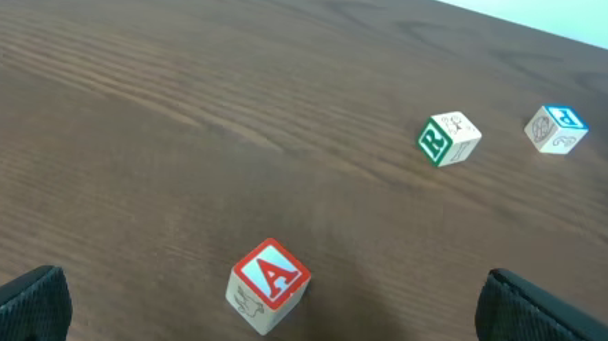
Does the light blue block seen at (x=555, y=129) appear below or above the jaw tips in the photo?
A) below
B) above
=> B
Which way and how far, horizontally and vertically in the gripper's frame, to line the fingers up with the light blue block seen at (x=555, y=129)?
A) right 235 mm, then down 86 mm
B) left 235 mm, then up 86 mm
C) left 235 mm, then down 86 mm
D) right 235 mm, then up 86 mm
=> A
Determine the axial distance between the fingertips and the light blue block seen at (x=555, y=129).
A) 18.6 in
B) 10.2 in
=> B
